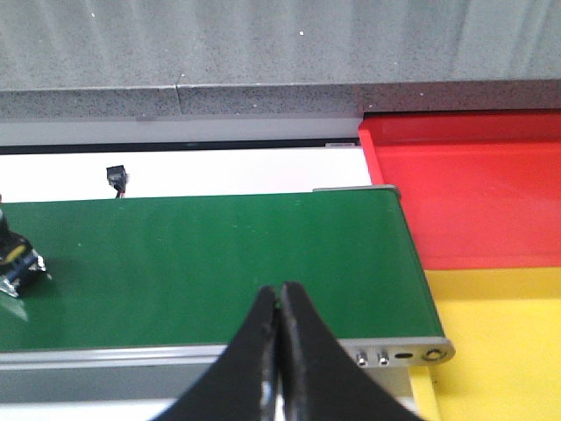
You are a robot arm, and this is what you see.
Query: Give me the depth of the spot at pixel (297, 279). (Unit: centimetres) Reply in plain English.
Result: Looking through the camera, the spot at pixel (297, 279) is about 31.8 centimetres away.
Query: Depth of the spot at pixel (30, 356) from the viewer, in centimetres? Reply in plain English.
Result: The distance from the camera to the spot at pixel (30, 356) is 28.5 centimetres.
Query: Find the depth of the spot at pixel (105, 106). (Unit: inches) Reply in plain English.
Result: Measured from the camera, the spot at pixel (105, 106) is 20.5 inches away.
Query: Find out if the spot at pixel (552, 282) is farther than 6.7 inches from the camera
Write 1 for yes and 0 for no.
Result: 1
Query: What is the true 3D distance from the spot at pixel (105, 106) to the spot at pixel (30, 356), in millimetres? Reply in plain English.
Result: The spot at pixel (105, 106) and the spot at pixel (30, 356) sit about 321 millimetres from each other.
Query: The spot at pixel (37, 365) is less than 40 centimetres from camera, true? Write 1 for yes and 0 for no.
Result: 1
